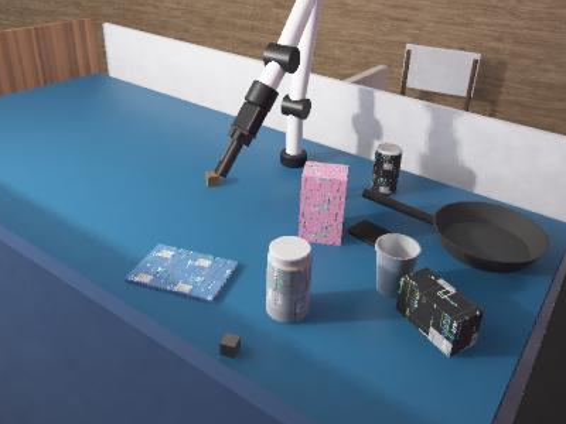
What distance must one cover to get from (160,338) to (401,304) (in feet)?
1.595

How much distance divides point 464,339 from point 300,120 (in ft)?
2.403

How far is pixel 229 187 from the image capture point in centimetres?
133.8

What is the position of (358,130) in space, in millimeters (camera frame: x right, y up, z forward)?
(228, 244, 1560)

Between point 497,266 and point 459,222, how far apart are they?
196 millimetres

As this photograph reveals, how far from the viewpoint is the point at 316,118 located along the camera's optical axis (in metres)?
1.635

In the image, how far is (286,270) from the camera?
0.863m

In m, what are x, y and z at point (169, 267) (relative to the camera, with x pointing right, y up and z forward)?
(-0.218, -0.106, 1.034)

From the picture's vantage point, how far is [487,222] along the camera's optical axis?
1220 mm

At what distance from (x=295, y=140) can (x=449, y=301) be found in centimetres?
68.1

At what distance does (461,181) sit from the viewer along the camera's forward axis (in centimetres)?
142.7

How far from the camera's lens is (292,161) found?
142.7 centimetres

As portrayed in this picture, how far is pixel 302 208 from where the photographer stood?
1099 mm

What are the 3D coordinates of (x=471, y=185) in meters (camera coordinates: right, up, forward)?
(0.515, 0.072, 1.415)

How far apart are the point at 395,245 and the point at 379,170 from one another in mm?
331

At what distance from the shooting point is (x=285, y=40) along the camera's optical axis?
3.696ft

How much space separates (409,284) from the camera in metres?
0.911
